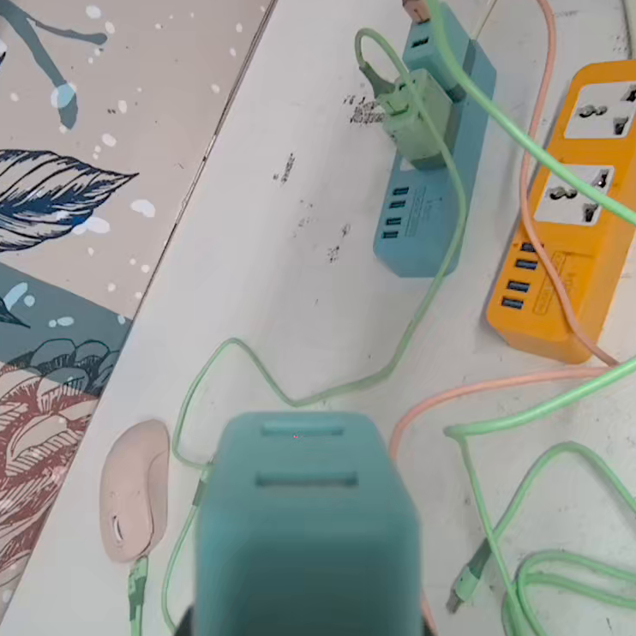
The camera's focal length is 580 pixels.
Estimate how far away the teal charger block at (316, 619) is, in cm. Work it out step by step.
True size ≈ 2.6 cm
Edge pixels: (192, 619), (421, 619)
Apparent size = 421 − 192 = 229 px
Depth = focal length × true size ÷ apparent size = 580 × 2.6 ÷ 229 = 6.6 cm
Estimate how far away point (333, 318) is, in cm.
43.0
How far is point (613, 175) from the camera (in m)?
0.301
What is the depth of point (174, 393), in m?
0.520
